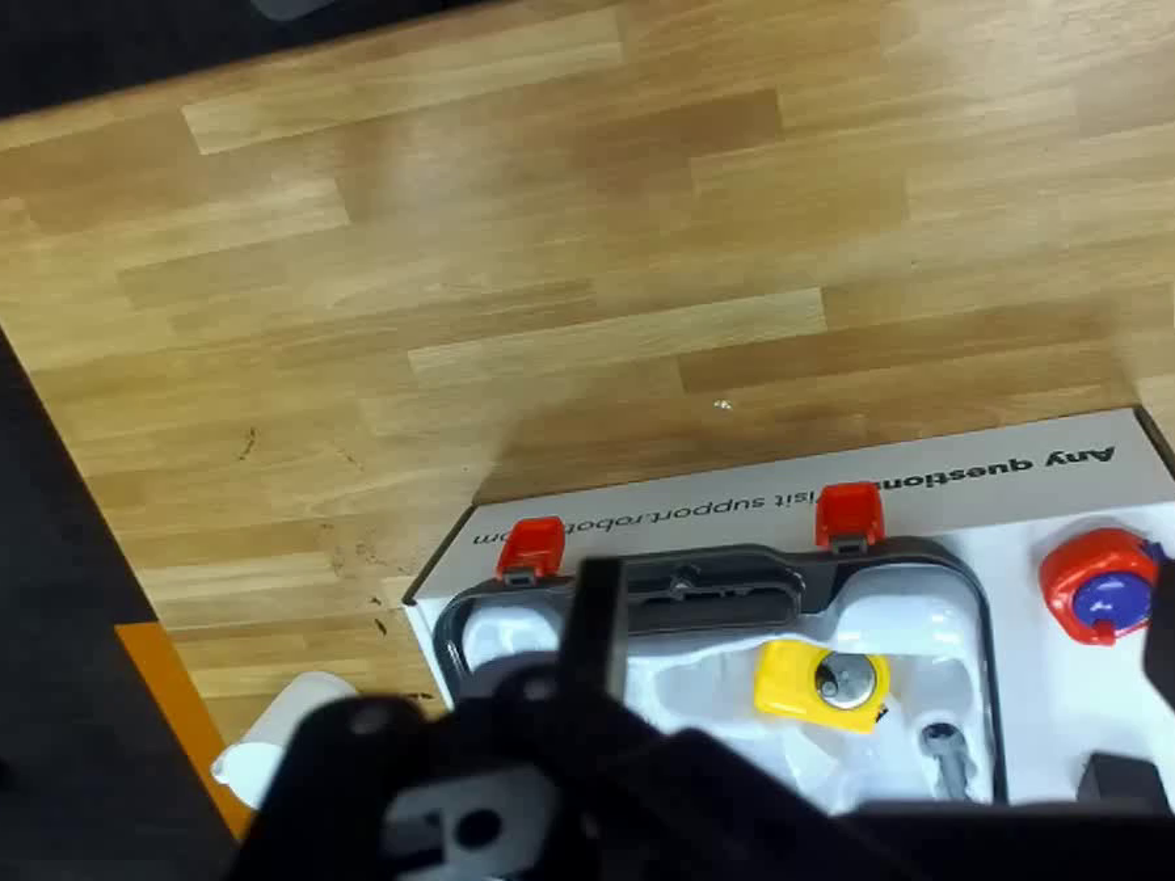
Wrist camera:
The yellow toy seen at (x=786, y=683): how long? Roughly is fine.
about 3 inches
